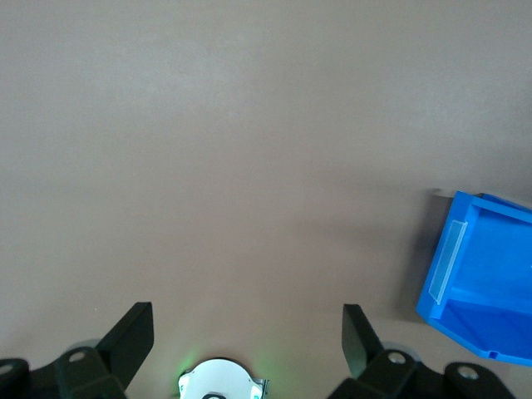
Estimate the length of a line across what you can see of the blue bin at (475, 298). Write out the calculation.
Physical span ≈ 25.5 cm
Opposite edges: (474, 196), (474, 352)
Span in the image = 352 - 196 = 156 px
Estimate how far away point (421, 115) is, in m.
0.557
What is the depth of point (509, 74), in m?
0.532
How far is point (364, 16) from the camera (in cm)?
52.4
